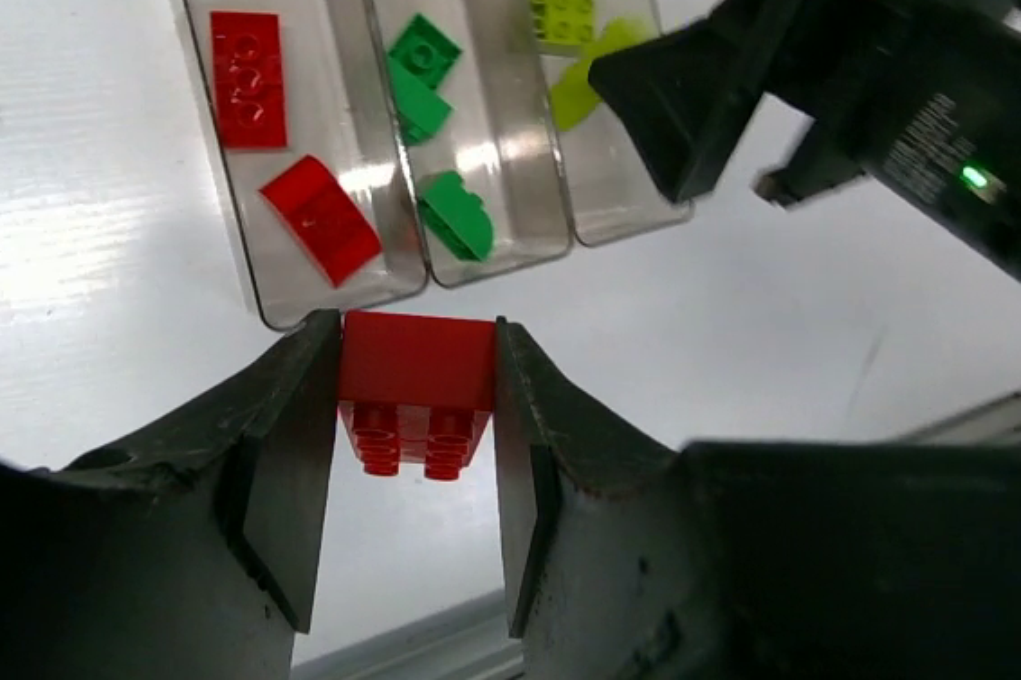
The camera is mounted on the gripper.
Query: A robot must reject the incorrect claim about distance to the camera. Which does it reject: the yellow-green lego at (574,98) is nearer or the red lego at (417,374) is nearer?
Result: the yellow-green lego is nearer
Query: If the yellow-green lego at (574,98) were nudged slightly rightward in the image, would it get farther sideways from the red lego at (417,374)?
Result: yes
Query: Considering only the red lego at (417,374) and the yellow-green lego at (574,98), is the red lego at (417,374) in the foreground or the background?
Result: the foreground
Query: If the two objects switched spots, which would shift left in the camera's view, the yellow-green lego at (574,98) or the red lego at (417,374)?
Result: the yellow-green lego
